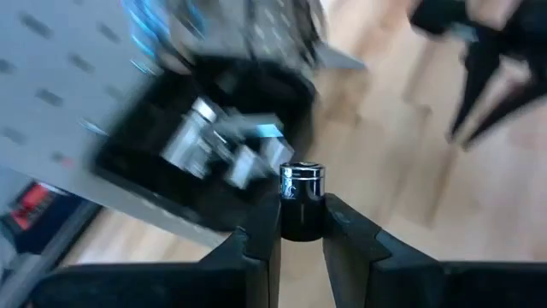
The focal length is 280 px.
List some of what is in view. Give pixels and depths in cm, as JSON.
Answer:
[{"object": "small chrome socket", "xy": [301, 183], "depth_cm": 9.3}, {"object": "black bin", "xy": [150, 170], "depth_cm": 18.1}]

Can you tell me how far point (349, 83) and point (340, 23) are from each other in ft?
0.438

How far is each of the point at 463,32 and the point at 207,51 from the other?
0.209m

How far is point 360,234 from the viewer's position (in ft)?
0.235

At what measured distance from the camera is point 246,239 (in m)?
0.068

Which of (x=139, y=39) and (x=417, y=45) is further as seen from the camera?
(x=417, y=45)

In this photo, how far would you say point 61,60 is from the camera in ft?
0.473

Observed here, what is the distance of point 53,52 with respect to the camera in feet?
0.461

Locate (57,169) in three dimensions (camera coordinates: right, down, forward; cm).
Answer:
(-12.0, 0.7, 15.0)

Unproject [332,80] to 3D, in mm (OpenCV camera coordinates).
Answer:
(87, -115, 421)

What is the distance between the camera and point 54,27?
138mm

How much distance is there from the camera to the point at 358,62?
41.6cm

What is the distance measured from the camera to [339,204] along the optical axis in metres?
0.094

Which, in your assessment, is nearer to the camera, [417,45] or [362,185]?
[362,185]

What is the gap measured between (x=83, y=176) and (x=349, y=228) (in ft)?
0.530

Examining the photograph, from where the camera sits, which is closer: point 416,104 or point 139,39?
point 139,39

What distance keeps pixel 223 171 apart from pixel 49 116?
0.103 meters

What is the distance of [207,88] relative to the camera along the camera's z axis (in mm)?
203
